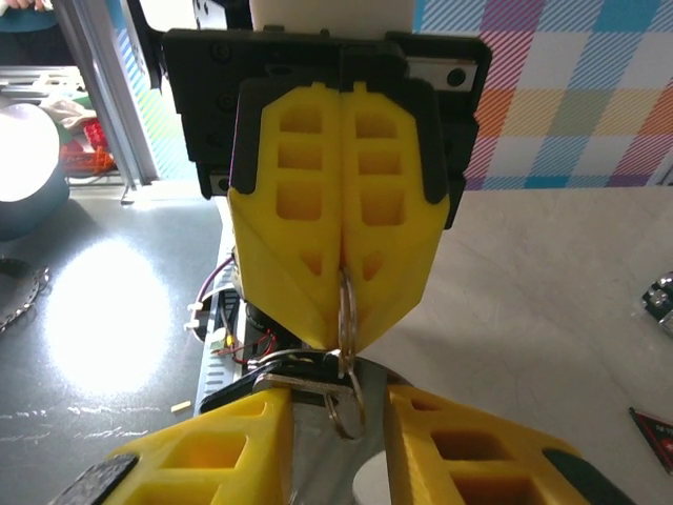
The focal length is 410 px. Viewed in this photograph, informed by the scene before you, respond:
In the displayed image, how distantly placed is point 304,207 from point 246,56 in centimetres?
5.6

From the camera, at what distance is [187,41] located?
11.7cm

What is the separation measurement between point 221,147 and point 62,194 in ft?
2.14

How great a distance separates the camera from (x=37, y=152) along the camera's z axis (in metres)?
0.55

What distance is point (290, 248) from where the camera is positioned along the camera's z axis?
0.09 metres

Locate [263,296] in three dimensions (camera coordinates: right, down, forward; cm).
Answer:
(-1.6, 1.0, 9.9)

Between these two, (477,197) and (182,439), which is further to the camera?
(477,197)

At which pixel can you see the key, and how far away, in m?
[294, 369], 0.092 m

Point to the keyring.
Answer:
(348, 327)

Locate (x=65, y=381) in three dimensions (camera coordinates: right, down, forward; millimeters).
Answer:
(-305, 146, 469)

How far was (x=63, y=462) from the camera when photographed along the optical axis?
40.9 centimetres

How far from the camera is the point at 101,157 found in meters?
0.77

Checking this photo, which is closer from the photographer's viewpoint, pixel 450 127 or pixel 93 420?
pixel 450 127

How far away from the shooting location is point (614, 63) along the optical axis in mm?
655

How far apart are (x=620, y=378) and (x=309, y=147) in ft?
1.81

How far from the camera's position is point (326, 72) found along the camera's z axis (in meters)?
0.12

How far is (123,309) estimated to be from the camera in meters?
0.54

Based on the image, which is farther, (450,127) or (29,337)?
(29,337)

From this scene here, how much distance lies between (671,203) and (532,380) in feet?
1.67
